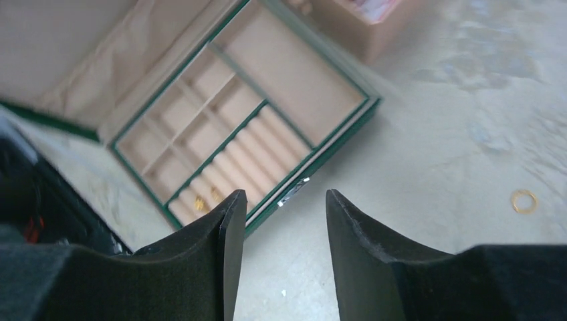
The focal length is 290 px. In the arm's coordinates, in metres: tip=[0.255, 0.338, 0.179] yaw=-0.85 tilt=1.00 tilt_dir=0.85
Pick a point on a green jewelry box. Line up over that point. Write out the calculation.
Green jewelry box: pixel (221, 100)
Going straight down, the gripper lands at: (318, 193)
Offset right in the image ≈ -0.093 m
Offset up in the image ≈ 0.095 m
Image right, in the arm's axes = (cos(yaw), sin(yaw)) = (cos(-0.85), sin(-0.85)) = (0.660, -0.751)
Image up, in the arm's axes = (-sin(yaw), cos(yaw)) = (0.751, 0.660)
Move = offset right · image right + offset up · image up = -0.093 · (0.660, -0.751) + 0.095 · (0.751, 0.660) = (0.010, 0.133) m
New position = tip + move = (0.255, 0.338) + (0.010, 0.133) = (0.265, 0.471) m
Length of the move = √(0.010² + 0.133²) = 0.133 m
Already lined up (within 0.02 m)? 0.133 ≥ 0.02, so no
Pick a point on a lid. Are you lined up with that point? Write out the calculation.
Lid: pixel (91, 55)
Going straight down, the gripper lands at: (318, 193)
Offset right in the image ≈ -0.184 m
Offset up in the image ≈ 0.121 m
Image right, in the arm's axes = (cos(yaw), sin(yaw)) = (cos(-0.85), sin(-0.85)) = (0.660, -0.751)
Image up, in the arm's axes = (-sin(yaw), cos(yaw)) = (0.751, 0.660)
Move = offset right · image right + offset up · image up = -0.184 · (0.660, -0.751) + 0.121 · (0.751, 0.660) = (-0.031, 0.218) m
New position = tip + move = (0.255, 0.338) + (-0.031, 0.218) = (0.224, 0.556) m
Length of the move = √((-0.031)² + 0.218²) = 0.220 m
Lined up (within 0.02 m)? 0.220 ≥ 0.02, so no
